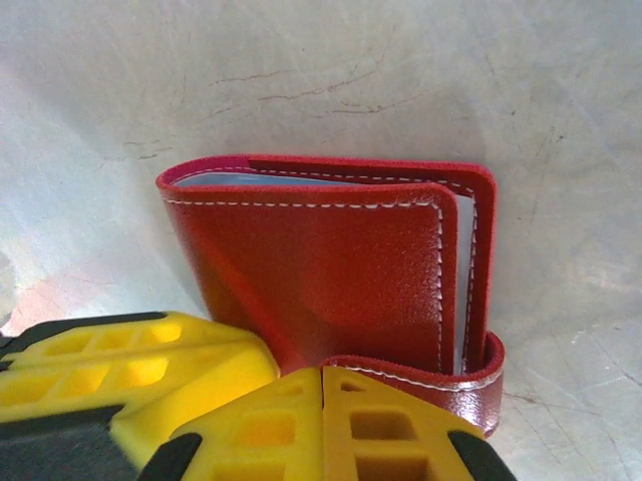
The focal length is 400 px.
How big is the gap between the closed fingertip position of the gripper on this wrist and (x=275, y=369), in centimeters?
1.7

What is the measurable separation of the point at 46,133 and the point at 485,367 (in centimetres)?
16.0

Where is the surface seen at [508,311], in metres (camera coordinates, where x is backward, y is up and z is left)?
(-0.088, -0.016, -0.043)

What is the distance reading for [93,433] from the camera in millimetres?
73

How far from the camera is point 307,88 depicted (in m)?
0.084

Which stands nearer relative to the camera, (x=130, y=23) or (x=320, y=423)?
(x=320, y=423)

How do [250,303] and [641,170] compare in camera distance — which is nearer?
[641,170]

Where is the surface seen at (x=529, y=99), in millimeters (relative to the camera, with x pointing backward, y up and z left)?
(-66, 24, -36)

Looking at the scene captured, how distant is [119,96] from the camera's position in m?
0.113

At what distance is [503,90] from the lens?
67 millimetres

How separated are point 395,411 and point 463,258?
1.23 inches

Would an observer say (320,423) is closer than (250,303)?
Yes

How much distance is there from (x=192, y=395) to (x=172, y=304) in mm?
83

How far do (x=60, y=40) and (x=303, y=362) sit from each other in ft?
0.375

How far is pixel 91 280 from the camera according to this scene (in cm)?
18.6

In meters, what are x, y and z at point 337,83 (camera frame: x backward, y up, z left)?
(-0.080, 0.032, -0.004)

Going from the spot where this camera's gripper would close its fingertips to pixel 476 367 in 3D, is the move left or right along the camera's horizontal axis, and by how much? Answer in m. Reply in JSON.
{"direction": "right", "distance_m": 0.034}

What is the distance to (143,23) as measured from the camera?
0.313 ft

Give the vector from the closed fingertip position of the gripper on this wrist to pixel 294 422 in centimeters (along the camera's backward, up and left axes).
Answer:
(2.3, 0.3, 0.5)

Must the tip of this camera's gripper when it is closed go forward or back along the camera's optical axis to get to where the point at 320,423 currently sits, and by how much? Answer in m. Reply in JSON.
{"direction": "back", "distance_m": 0.027}

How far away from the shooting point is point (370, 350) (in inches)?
3.56

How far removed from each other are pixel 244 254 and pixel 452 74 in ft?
0.183

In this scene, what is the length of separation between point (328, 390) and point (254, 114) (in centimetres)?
6.4

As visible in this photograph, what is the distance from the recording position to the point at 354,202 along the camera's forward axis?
7.4 cm

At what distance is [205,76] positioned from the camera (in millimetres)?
95
